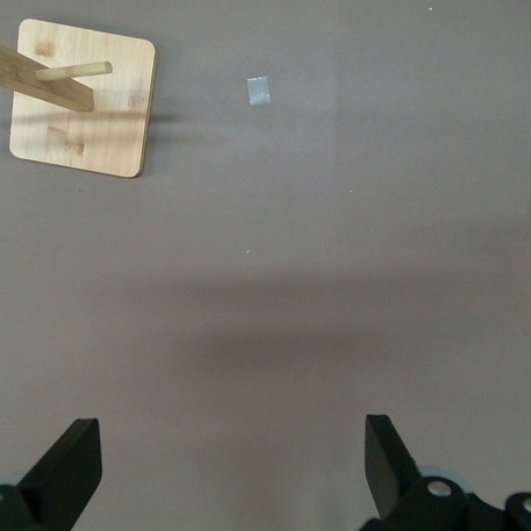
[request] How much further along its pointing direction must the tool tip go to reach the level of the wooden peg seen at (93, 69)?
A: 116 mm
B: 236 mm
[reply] B
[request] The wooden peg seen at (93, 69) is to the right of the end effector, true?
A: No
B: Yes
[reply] A
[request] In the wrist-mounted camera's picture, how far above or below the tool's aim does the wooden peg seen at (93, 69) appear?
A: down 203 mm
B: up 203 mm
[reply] B
